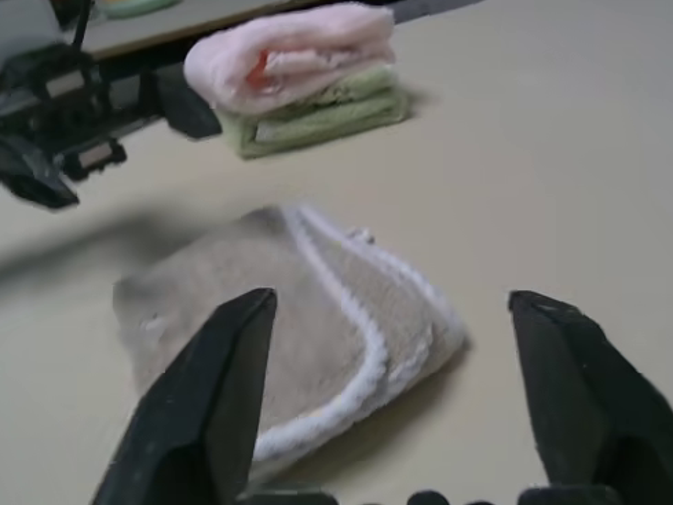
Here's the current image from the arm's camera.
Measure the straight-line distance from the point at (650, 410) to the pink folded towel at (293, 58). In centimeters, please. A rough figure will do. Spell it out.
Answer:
Forty-two centimetres
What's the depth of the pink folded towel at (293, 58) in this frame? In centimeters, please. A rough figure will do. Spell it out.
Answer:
Forty-five centimetres
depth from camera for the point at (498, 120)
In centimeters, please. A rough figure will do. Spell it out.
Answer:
Forty-eight centimetres
